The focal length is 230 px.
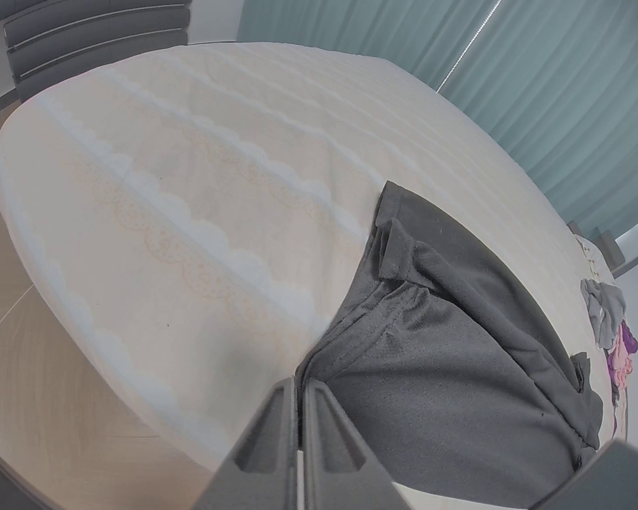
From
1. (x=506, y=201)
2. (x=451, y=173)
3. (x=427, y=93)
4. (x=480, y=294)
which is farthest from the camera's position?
(x=427, y=93)

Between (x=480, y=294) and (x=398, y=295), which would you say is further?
(x=480, y=294)

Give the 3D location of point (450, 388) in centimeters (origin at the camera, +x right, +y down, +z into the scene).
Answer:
(8.6, 8.4, 12.2)

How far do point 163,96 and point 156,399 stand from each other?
252mm

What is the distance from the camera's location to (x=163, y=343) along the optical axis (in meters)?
0.082

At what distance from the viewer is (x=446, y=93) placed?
1170 mm

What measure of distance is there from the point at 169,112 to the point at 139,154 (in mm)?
66

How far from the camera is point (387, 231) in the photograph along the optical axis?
16.2 cm

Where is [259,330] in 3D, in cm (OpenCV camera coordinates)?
(-2.8, 3.6, 10.2)

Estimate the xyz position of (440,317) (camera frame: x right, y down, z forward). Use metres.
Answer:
(0.083, 0.042, 0.143)

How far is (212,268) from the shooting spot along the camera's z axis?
0.108 m

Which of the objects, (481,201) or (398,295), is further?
(481,201)

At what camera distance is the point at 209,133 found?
0.522 feet

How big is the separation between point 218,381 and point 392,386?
8.9 centimetres

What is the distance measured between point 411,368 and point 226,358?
0.100 metres

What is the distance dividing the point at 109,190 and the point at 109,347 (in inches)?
3.64

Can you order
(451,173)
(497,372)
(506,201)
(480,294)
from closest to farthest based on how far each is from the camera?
(497,372)
(480,294)
(451,173)
(506,201)

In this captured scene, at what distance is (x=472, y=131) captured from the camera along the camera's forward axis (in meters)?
0.697

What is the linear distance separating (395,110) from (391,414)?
17.97 inches

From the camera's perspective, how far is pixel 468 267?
175mm

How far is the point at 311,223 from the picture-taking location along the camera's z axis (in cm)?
14.9

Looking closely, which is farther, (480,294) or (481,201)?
(481,201)

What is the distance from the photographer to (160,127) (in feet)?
0.475
